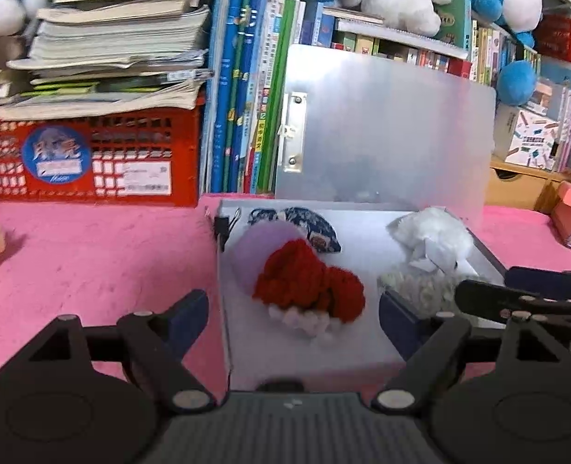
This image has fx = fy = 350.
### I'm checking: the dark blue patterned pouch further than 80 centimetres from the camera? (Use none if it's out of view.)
no

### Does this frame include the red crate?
yes

